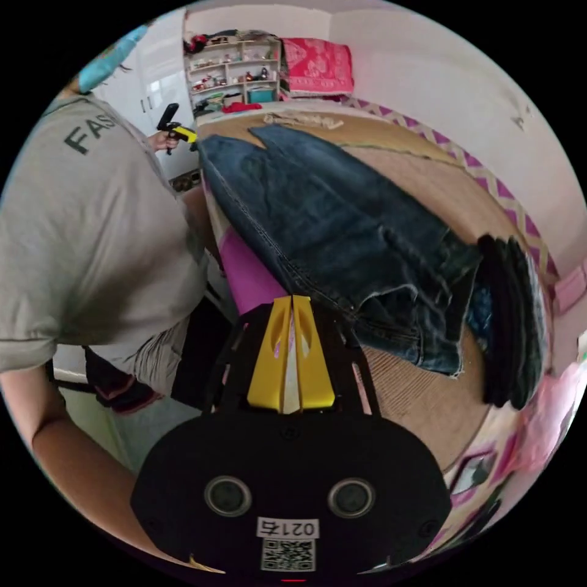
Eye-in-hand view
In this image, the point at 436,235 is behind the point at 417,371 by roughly 4.4 inches.
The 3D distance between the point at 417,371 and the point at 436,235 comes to 17.8 inches.
